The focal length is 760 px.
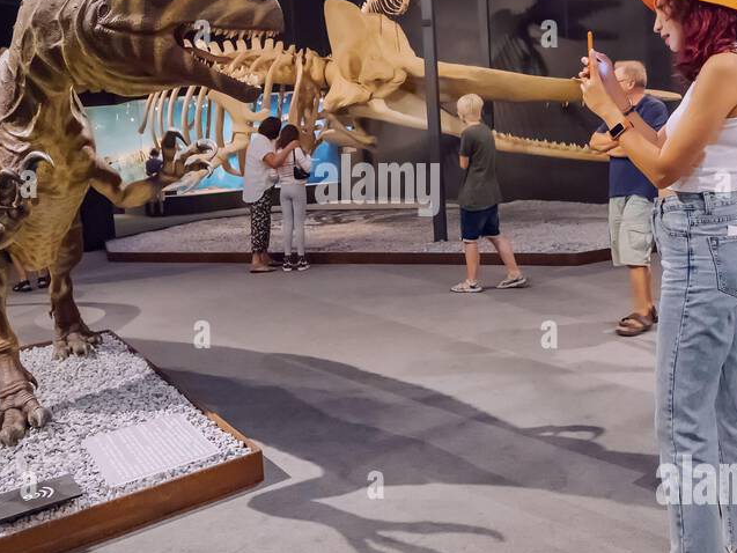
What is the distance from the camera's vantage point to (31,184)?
335cm

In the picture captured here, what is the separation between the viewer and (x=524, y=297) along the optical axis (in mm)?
6115

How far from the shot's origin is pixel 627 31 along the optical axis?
10427 millimetres

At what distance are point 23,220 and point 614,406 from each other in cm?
293

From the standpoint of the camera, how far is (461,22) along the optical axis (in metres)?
12.9

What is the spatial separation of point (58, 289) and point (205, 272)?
365 cm

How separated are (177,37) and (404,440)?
6.63ft

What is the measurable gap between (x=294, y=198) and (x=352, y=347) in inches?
129

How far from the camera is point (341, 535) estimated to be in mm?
2755

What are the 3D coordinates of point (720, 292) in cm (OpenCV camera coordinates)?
(87, 4, 188)

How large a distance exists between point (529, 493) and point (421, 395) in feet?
3.93

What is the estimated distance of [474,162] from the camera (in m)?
6.02

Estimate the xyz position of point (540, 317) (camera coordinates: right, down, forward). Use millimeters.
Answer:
(1242, 289, 5503)

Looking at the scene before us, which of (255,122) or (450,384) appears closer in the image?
(450,384)

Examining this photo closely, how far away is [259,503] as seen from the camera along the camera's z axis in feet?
9.92

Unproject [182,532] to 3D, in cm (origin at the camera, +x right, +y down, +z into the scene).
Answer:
(-68, 93, 283)

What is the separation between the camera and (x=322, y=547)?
267 cm

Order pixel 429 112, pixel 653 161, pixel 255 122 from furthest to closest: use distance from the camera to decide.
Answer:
1. pixel 255 122
2. pixel 429 112
3. pixel 653 161

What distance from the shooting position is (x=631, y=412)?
369 centimetres

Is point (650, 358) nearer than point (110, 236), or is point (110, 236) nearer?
point (650, 358)

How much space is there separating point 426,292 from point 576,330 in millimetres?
1727

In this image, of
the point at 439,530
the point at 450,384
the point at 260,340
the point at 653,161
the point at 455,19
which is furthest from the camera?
the point at 455,19

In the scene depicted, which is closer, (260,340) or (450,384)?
(450,384)
